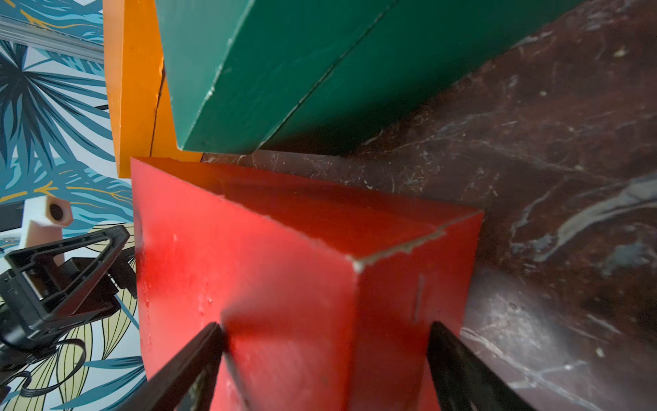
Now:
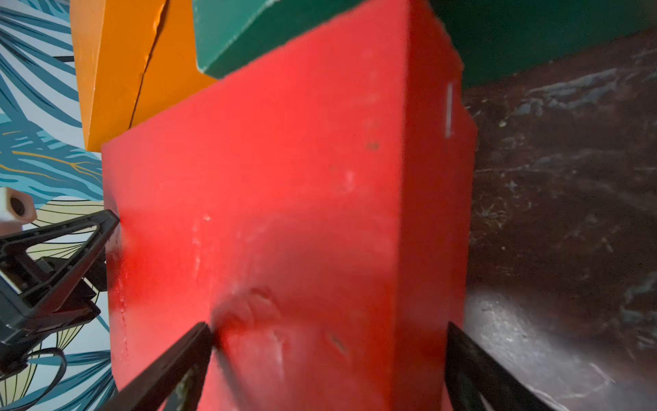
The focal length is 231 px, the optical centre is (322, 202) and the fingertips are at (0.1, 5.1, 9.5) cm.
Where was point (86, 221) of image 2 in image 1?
[102, 235]
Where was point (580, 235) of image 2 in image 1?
[475, 186]
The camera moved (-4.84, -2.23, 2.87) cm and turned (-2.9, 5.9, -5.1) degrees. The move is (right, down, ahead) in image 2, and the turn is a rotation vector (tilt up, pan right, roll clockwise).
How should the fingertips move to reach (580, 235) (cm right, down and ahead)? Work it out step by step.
Same point in image 1: (475, 186)
Lens distortion: small
With the camera's turn undone = (475, 186) rotated by (2.9, -5.9, 5.1) degrees = (445, 187)
Disparity in x = 445 - 580 = -135 px
Pixels from centre = 445 - 322 = 123 px
Depth = (focal length · move right - pixels from centre · move ahead) / disparity = (231 · (-4.84) - 123 · 2.87) / (-135) = (-1118.04 - 353.01) / (-135) = -1471.05 / (-135) = 10.9 cm
Right of the camera = (x - centre x) · depth / focal length = (580 - 322) · 10.9 / 231 = 12.2 cm
Down from the camera = (y - centre y) · depth / focal length = (235 - 202) · 10.9 / 231 = 1.6 cm
Offset = (right, down, depth) - fingertips = (12.2, 1.6, 10.9) - (0.1, 5.1, 9.5) = (12.1, -3.5, 1.4) cm
Between the fingers? no
